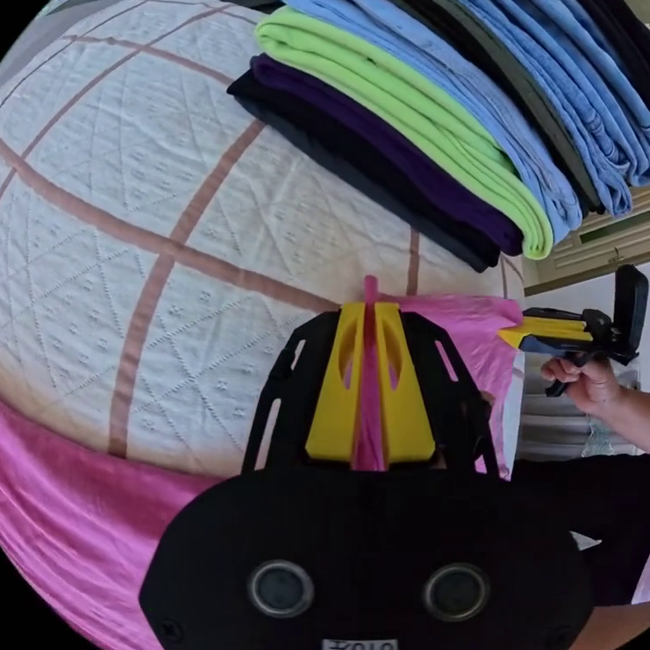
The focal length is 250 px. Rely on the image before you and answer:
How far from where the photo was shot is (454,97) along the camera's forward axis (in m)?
0.118

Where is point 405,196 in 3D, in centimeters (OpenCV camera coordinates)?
(8.1, -13.4, 22.3)

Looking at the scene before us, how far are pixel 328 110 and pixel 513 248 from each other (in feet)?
0.908

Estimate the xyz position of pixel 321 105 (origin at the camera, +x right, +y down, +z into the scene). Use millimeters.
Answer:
(-11, -196, 167)

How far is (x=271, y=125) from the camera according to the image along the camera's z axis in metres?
0.184

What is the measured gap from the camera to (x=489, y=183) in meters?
0.178

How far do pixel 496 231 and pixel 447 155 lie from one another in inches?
4.84

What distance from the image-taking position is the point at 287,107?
0.562 feet

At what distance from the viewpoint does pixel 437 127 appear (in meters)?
0.152

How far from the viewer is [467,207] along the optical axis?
220 millimetres

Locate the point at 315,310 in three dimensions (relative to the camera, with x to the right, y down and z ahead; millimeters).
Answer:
(-8, -12, 193)

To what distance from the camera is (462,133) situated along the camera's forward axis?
0.480ft

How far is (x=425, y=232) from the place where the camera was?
252mm

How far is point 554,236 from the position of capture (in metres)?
0.199
